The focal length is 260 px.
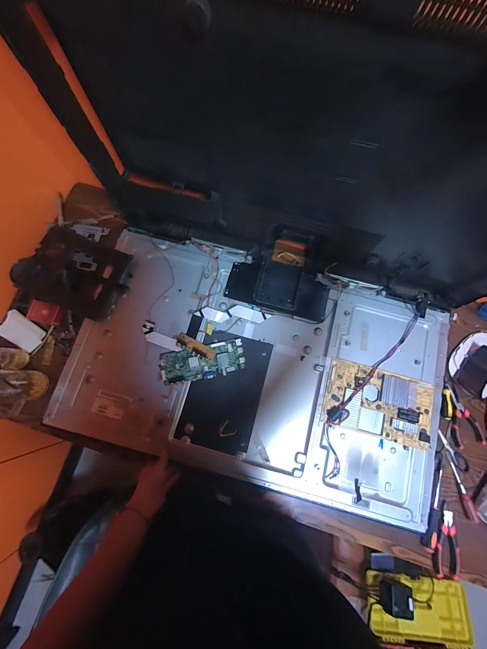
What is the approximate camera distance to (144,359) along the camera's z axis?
2.222ft

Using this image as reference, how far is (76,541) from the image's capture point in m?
0.750

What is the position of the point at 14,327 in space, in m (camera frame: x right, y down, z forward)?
(-0.599, 0.008, 0.692)

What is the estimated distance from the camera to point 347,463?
2.086 ft

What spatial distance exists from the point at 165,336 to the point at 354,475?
0.578m

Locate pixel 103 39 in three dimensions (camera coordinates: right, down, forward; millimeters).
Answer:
(-193, -394, 366)

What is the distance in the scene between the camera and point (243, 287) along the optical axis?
2.406 feet

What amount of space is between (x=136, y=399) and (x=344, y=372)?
53.0cm

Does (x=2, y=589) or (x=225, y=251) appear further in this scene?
(x=2, y=589)

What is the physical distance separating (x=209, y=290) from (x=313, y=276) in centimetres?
29.3

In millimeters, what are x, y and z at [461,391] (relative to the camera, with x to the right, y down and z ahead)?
(563, 174, 685)

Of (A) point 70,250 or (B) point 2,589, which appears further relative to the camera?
(B) point 2,589

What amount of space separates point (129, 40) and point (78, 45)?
74 millimetres

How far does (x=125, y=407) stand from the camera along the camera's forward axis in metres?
0.658

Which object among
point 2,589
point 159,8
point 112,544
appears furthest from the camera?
point 2,589

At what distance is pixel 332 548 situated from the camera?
86.7cm

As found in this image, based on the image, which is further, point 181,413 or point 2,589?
point 2,589

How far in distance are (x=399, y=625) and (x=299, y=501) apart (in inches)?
20.63

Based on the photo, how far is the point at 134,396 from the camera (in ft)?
2.174

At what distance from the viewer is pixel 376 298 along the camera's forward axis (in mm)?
732

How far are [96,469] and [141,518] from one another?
92.8 centimetres

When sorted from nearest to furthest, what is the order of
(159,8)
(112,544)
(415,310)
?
(159,8) < (112,544) < (415,310)

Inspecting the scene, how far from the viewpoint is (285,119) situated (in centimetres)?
40.7
